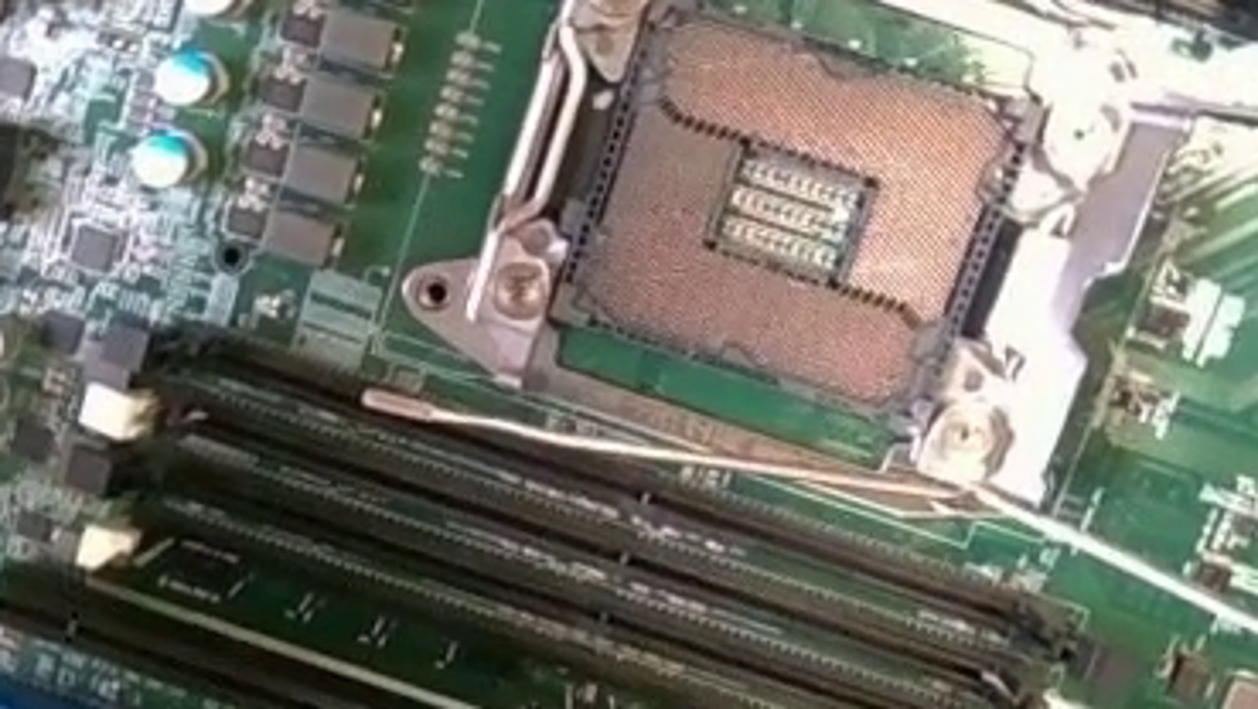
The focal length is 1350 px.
Prompt: is the empty processor socket near (796, 182) over 8cm wide
Response: No.

Prompt: How far away does the empty processor socket near (796, 182) sit from the point where this was shot, in cm? Roughly is fine. Digits only.
Response: 20

